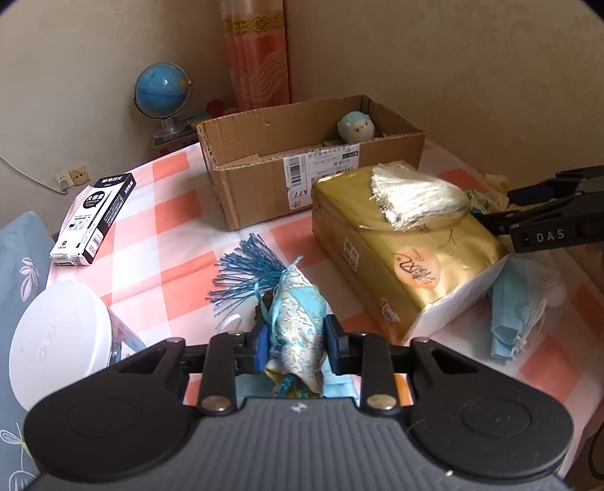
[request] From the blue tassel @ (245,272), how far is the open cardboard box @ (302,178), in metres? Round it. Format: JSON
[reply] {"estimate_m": 0.10}
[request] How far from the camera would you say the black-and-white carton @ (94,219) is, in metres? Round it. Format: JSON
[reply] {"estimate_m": 0.27}
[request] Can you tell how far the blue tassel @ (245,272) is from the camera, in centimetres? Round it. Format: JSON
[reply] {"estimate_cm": 23}
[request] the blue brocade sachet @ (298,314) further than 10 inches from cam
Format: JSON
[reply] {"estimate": false}
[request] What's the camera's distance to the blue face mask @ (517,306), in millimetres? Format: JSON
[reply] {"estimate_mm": 156}
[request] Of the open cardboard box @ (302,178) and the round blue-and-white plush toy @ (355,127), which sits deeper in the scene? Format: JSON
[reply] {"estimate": "round blue-and-white plush toy"}
